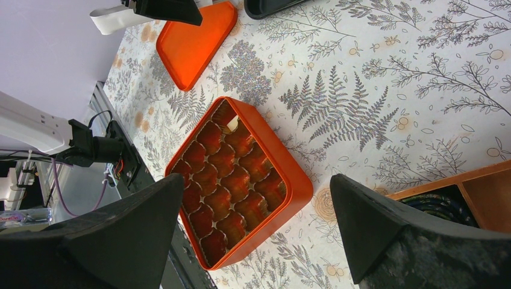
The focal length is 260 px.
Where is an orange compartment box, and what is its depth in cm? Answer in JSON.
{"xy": [249, 185], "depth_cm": 34.4}
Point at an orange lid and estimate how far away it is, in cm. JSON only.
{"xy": [188, 43], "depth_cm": 52.8}
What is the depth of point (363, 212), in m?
0.104
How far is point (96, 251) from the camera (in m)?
0.071
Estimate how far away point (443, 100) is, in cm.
25.9
